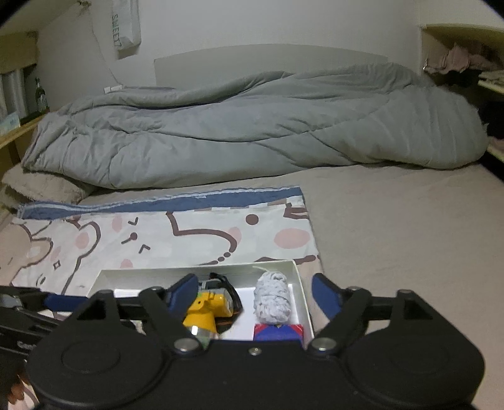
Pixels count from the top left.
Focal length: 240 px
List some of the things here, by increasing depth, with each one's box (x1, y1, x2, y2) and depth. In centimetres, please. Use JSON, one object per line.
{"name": "blue and red box", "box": [253, 324, 304, 343], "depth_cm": 26.2}
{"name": "white yarn bundle", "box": [254, 271, 291, 325], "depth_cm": 27.7}
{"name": "white box", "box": [88, 260, 314, 346], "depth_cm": 33.4}
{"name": "cartoon print blanket", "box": [0, 188, 327, 330], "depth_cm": 41.3}
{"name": "gray comforter", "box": [22, 64, 487, 189], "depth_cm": 61.6}

